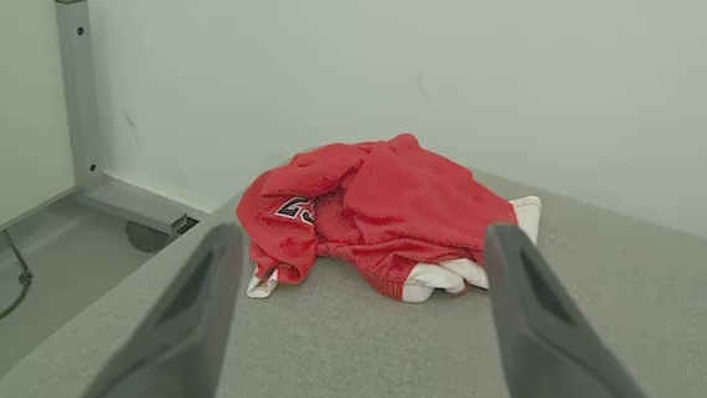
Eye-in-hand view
Does the gap between the lens and the spot at [554, 105] exceed 300 mm? Write 1 for yes and 0 for no.
=> 1
Any idea how far the spot at [188, 141] is from the spot at [490, 392]?
=> Straight line: 695 mm.
ok so the spot at [277, 135] and the spot at [346, 302], which one is further away from the camera in this shot
=> The spot at [277, 135] is the farther one.
Determine the distance from the spot at [554, 105] to the spot at [178, 177].
=> They're about 577 mm apart.
What's the distance to the spot at [188, 141] from the camera position?
=> About 916 mm from the camera.
